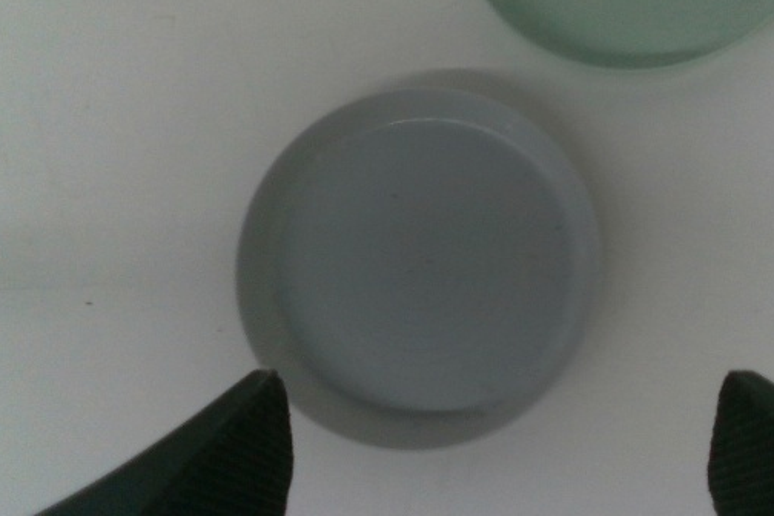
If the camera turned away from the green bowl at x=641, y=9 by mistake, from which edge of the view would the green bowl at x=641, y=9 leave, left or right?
Right
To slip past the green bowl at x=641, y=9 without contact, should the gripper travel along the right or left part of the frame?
Left
